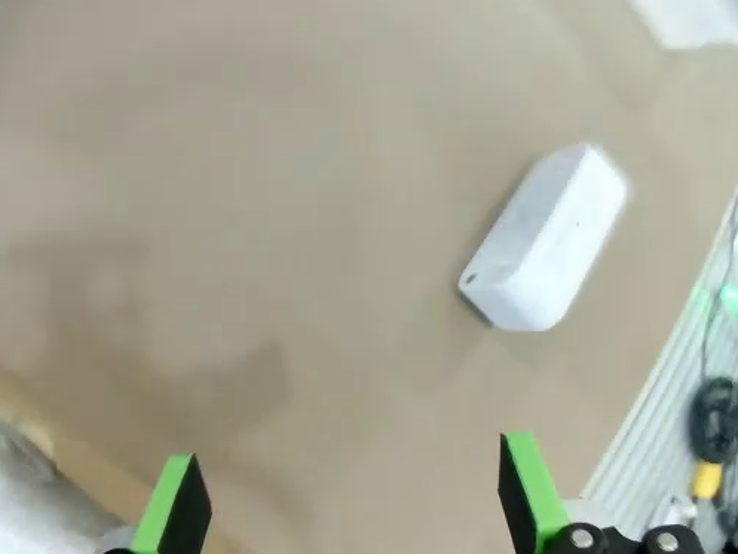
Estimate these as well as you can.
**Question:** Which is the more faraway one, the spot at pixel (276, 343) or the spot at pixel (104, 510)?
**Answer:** the spot at pixel (276, 343)

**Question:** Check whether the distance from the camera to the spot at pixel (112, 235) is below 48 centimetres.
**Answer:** yes

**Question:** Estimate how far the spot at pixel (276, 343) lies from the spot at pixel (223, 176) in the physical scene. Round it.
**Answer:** 11 centimetres

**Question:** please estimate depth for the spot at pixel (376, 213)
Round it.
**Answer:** 36 centimetres

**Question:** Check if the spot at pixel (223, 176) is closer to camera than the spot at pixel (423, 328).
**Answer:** yes

